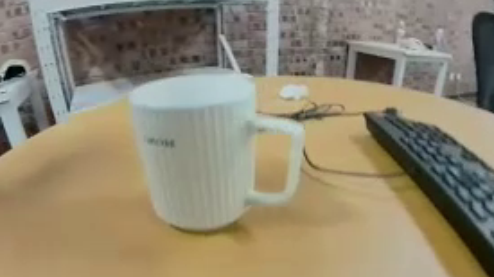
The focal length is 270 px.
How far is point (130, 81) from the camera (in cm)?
127.9
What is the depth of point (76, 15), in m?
1.088
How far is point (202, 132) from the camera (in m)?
0.163
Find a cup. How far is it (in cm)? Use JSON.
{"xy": [196, 125], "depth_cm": 16.0}
